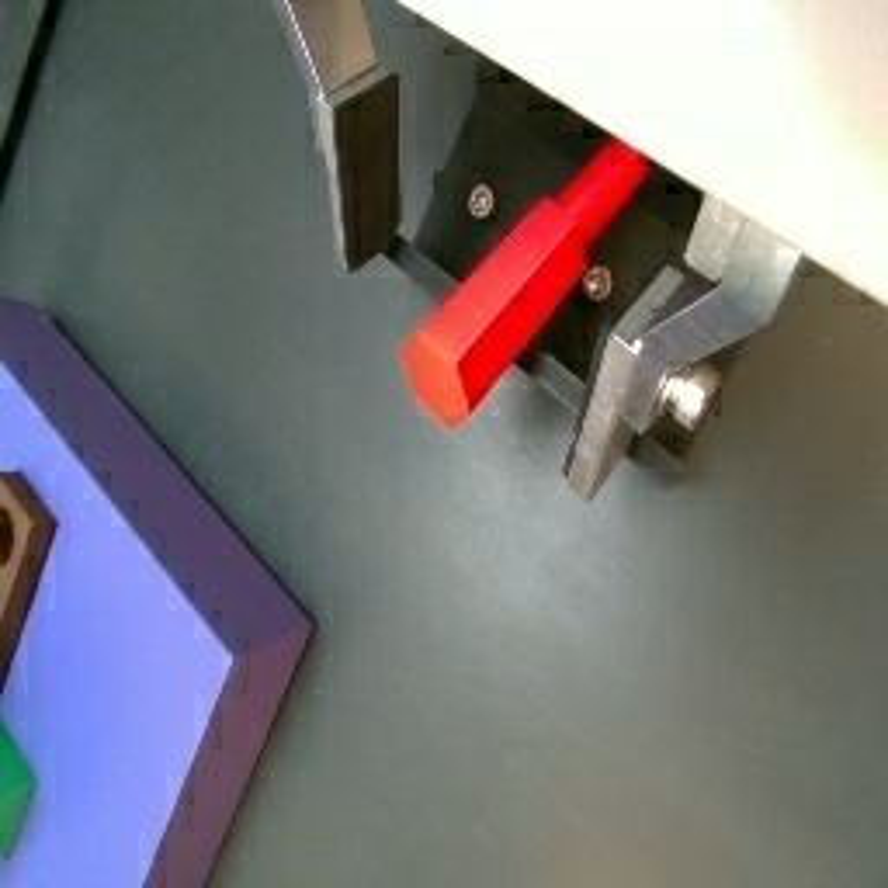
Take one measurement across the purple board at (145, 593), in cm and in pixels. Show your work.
Real size: about 10.3 cm
Opposite edges: (39, 593), (282, 593)
Size in pixels = 282 - 39 = 243 px
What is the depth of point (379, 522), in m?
0.231
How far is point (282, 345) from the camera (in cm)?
25.3
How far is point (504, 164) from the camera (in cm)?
20.8
